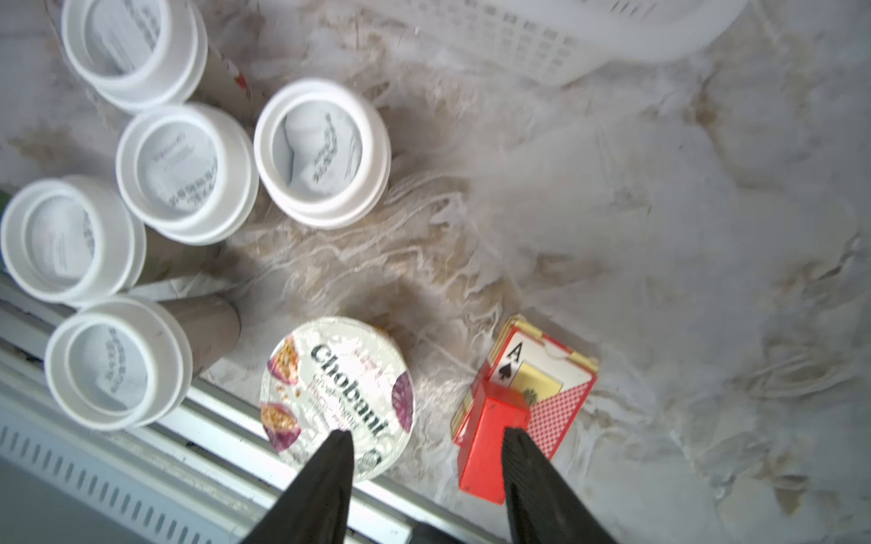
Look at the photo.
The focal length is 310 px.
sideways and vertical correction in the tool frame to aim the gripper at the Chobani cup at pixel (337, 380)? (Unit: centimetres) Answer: left 5.7; down 5.1
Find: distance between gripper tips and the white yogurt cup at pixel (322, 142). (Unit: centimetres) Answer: 15.6
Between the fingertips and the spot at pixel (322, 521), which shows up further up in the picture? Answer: the fingertips
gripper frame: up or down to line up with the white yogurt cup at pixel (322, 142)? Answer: up
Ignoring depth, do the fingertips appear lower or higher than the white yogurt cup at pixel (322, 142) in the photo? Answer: lower
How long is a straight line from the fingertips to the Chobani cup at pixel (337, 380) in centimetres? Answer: 10.8
